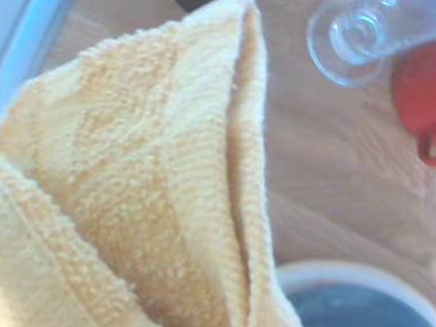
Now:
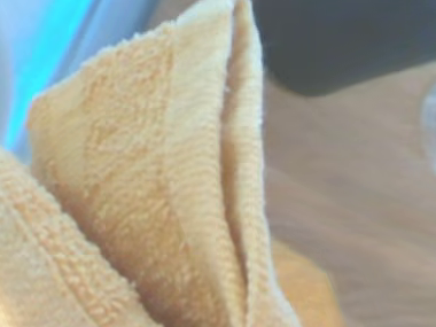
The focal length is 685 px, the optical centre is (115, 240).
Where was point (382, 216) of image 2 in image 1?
[274, 105]
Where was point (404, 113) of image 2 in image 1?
[290, 29]
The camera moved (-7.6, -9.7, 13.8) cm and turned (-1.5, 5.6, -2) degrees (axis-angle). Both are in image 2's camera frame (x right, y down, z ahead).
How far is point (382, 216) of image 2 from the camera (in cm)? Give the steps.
Match in image 1: (274, 105)
Lens distortion: small
With the camera's turn undone = (274, 105) rotated by (1.5, -5.6, 2) degrees = (210, 93)
Parallax in x = 210 − 382 = -172 px
Pixels from centre = 210 − 115 = 95 px
Depth = (focal length × move right − pixels from centre × move ahead) ÷ parallax = (685 × (-7.6) − 95 × 13.8) ÷ (-172) = (-5206 − 1311) ÷ (-172) = -6517 ÷ (-172) = 37.9 cm
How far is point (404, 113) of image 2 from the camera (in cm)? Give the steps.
Match in image 1: (290, 29)
Lens distortion: small
With the camera's turn undone = (290, 29) rotated by (1.5, -5.6, 2) degrees = (229, 19)
Parallax in x = 229 − 404 = -175 px
Pixels from centre = 229 − 115 = 114 px
Depth = (focal length × move right − pixels from centre × move ahead) ÷ parallax = (685 × (-7.6) − 114 × 13.8) ÷ (-175) = (-5206 − 1573.2) ÷ (-175) = -6779.2 ÷ (-175) = 38.7 cm
